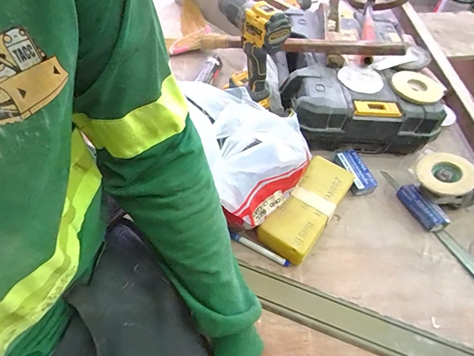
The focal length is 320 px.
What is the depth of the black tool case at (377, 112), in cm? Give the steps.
Opposite edges: (283, 105), (446, 114)
Real size ≈ 36.0 cm
Apparent size = √((446 - 283)² + (114 - 105)²) = 163 px
Distance = focal length × real size / apparent size = 320 × 36.0 / 163 = 70.7 cm
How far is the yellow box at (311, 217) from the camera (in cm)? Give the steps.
Opposite edges: (334, 163), (274, 252)
Real size ≈ 20.0 cm
Apparent size = √((334 - 274)² + (252 - 163)²) = 107 px
Distance = focal length × real size / apparent size = 320 × 20.0 / 107 = 59.8 cm
